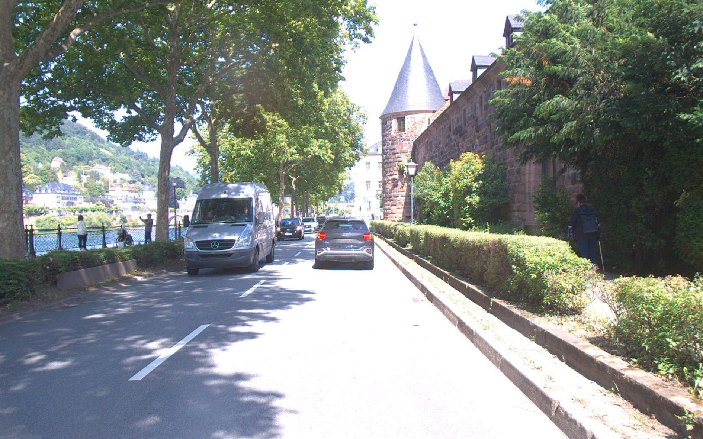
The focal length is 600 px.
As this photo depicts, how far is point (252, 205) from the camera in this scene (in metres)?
18.8

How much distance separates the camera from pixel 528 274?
812 cm

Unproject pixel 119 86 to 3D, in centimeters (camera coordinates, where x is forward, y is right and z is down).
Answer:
(2730, -1051, -577)

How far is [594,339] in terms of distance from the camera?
5.87m

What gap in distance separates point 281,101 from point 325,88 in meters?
8.08

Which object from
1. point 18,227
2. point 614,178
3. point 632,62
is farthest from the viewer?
point 18,227

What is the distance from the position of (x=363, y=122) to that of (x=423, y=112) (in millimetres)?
7472

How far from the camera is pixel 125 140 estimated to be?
132 ft

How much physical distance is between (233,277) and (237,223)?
2.05 metres

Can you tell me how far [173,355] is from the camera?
669 cm

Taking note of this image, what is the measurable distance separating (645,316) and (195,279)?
1258 centimetres

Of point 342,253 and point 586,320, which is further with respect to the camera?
point 342,253

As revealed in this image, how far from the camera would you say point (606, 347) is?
5498 mm

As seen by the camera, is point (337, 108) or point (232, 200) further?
point (337, 108)

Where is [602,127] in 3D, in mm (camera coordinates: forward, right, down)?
(11978, 5037, -1761)

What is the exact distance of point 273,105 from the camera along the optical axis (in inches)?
1586

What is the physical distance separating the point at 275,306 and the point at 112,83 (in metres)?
23.3

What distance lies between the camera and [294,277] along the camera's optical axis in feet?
50.0

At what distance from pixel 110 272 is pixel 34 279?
13.3ft

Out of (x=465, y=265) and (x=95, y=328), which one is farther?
(x=465, y=265)

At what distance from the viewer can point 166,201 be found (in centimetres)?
2728

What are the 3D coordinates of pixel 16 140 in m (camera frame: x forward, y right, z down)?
(15.24, -8.45, -1.90)

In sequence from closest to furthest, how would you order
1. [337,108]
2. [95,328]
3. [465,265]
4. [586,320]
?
[586,320]
[95,328]
[465,265]
[337,108]
